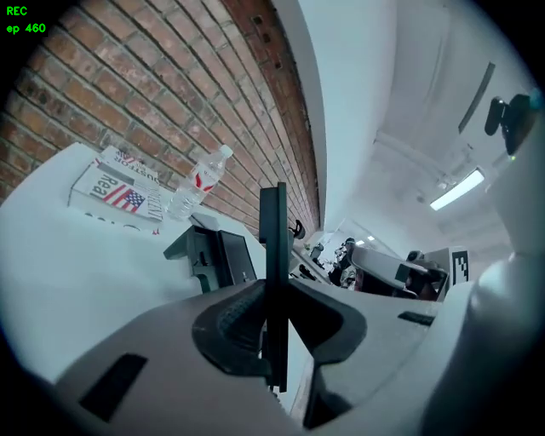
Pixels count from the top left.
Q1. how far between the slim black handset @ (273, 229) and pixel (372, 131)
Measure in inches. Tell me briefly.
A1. About 76.6 inches.

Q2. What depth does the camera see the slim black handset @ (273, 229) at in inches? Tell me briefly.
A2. It's roughly 3.9 inches from the lens.

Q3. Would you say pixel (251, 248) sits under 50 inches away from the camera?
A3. Yes.

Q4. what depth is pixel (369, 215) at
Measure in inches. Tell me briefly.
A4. That's 107.0 inches.

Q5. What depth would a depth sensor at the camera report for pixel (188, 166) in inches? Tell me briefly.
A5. That's 15.1 inches.

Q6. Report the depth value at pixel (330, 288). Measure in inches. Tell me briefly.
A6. Its depth is about 3.1 inches.

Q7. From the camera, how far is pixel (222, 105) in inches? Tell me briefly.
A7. Approximately 12.9 inches.

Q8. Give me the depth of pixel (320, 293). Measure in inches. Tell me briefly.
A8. Close to 2.9 inches.

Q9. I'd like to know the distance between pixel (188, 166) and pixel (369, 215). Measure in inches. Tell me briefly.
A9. About 138.0 inches.

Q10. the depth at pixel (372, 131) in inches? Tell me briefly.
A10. 46.5 inches or so.

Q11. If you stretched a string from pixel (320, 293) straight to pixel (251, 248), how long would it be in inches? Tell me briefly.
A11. I'd say 20.4 inches.

